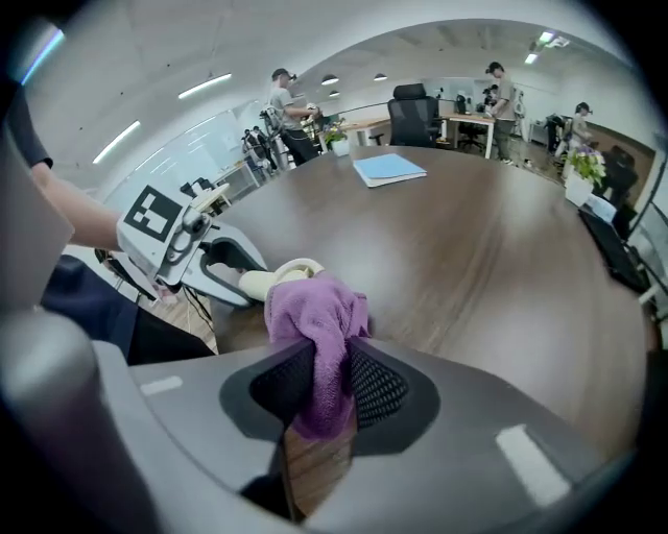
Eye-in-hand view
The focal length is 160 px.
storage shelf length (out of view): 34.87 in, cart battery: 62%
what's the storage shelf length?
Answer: 34.87 in
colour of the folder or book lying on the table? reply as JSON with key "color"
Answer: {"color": "blue"}
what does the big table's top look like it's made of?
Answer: It looks like wood or a wood-effect laminate.
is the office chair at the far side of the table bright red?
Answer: No, it's black.
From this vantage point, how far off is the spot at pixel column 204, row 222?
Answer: 16.5 cm
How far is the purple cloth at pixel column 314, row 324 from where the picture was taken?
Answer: 10.0 cm
